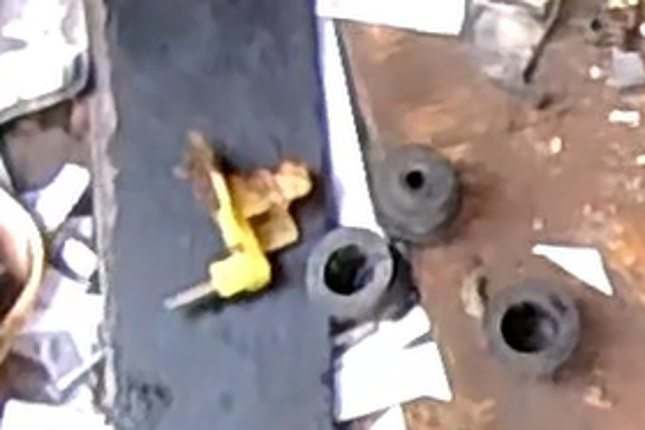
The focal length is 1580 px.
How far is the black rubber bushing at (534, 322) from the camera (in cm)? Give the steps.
Opposite edges: (534, 277), (534, 380)
Real span ≈ 2.8 cm
Span in the image = 380 − 277 = 103 px
Distance from the camera = focal length × real span ÷ span in the image = 1580 × 2.8 ÷ 103 = 43.0 cm
